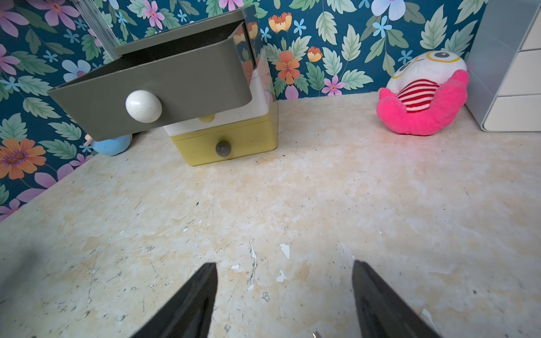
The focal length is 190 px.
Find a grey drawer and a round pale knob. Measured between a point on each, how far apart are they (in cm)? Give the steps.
Grey drawer: at (184, 64), depth ≈ 17.6 cm
Round pale knob: at (143, 104), depth ≈ 18.0 cm
Difference across the image ≈ 5.4 cm
Depth difference = 18.0 − 17.6 = 0.4 cm
Distance = √(difference across the image² + depth difference²) = √(5.4² + 0.4²) = 5.4 cm
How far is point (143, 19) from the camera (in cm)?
57.1
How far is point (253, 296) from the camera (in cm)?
20.2
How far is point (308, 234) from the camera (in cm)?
23.9
